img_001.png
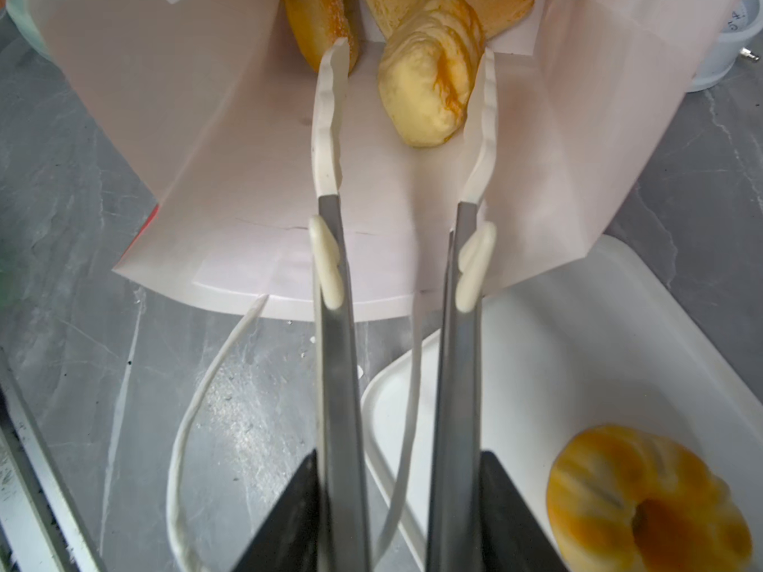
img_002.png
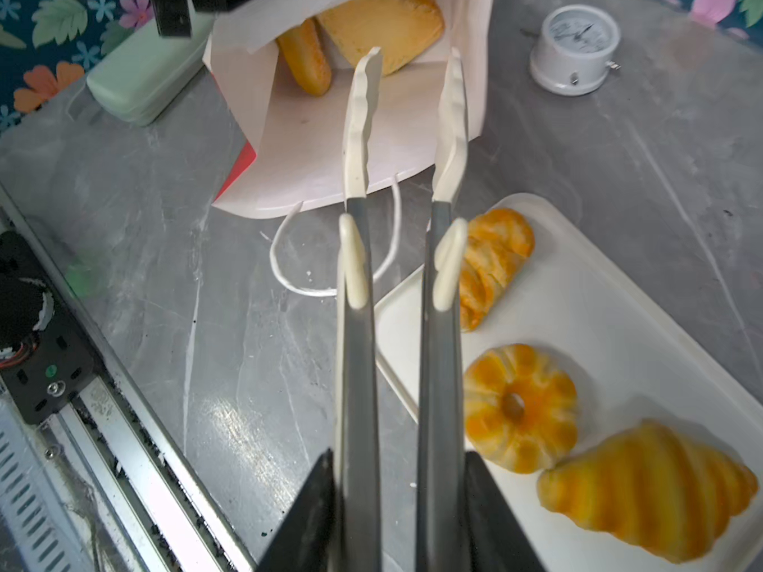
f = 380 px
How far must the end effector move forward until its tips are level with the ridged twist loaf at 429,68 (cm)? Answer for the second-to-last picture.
approx. 15.9 centimetres
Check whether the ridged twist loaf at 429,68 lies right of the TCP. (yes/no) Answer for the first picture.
yes
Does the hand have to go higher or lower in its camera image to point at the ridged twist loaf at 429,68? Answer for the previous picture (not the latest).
up
